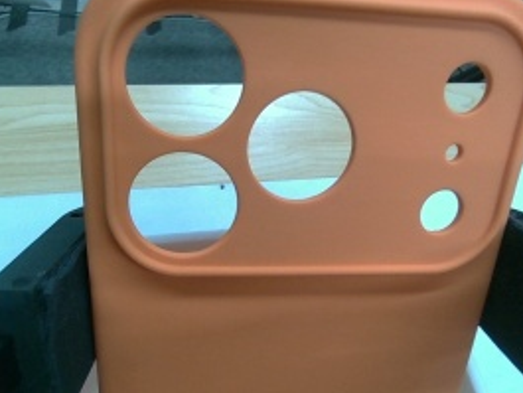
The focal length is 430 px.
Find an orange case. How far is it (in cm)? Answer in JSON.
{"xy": [283, 336], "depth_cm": 8.3}
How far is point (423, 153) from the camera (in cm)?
7.4
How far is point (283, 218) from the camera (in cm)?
7.5
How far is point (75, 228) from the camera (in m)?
0.084
